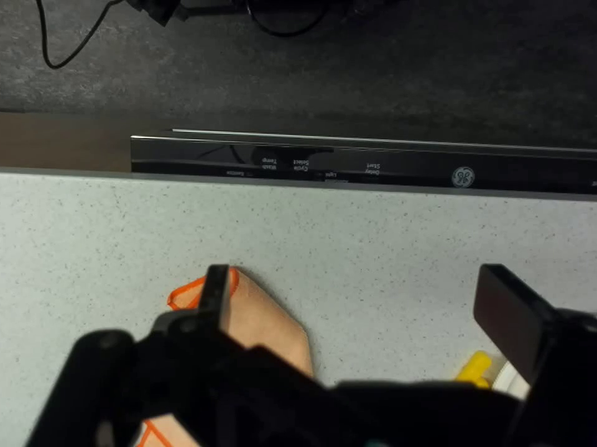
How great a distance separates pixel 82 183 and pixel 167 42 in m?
0.857

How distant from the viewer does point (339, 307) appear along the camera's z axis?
1.349 ft

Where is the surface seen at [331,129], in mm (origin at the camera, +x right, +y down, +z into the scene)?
(81, -238, 1165)

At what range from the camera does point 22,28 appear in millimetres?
1102

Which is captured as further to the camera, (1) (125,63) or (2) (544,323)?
(1) (125,63)

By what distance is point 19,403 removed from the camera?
1.409 ft

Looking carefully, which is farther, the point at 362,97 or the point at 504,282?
the point at 362,97

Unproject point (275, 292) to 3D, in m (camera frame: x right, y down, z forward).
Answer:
(-0.021, 0.061, 0.403)

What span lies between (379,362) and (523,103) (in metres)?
0.963

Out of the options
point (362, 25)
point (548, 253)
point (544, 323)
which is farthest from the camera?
point (362, 25)

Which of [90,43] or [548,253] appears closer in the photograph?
[548,253]

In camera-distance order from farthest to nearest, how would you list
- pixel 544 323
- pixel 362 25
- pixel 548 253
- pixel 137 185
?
pixel 362 25
pixel 548 253
pixel 137 185
pixel 544 323

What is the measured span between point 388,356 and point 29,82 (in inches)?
45.81

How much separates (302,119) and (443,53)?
0.363 metres

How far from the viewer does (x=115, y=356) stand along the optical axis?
0.099 meters

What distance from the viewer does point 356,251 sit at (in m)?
0.396

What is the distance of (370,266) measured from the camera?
0.401 meters

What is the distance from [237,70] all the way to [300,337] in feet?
2.880

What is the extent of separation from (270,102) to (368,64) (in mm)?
253

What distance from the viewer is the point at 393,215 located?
1.272ft

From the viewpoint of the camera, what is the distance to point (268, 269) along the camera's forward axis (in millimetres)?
397

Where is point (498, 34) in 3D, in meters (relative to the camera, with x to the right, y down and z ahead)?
(0.463, -0.442, 1.108)

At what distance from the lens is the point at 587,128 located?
1.183m
